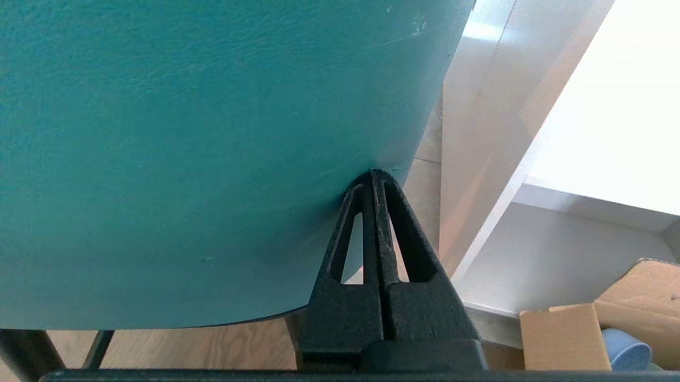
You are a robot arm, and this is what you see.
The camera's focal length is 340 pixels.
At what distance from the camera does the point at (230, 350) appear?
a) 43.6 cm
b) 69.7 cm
b
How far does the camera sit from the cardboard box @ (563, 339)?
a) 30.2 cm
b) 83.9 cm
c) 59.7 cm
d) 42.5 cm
c
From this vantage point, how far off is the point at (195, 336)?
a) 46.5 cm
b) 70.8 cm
b
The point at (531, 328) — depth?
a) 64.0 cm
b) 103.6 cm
a
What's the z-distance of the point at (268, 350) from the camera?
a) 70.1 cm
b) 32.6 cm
a
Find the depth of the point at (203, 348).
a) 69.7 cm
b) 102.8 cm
a
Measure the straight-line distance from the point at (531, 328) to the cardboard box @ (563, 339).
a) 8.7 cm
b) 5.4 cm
b
